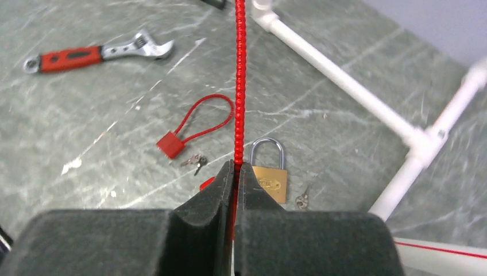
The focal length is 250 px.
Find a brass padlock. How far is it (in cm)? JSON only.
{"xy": [271, 176], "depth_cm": 37.4}
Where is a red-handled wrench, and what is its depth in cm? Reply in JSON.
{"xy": [70, 58], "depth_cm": 42.1}
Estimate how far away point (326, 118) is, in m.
0.423
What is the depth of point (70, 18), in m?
0.463
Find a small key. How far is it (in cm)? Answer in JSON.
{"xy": [203, 160], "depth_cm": 39.3}
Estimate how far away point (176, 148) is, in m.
0.379
